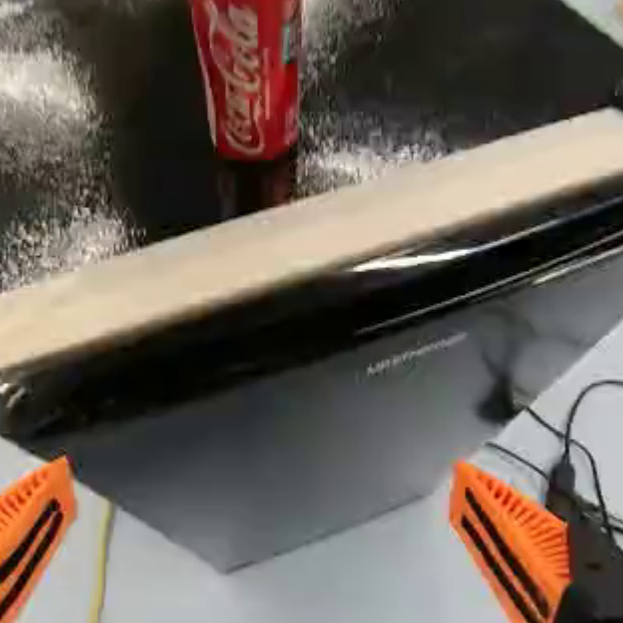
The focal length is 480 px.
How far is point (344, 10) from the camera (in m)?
0.391
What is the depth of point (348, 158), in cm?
30.9
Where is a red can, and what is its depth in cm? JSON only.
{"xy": [246, 52], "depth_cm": 25.0}
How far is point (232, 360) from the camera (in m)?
0.269
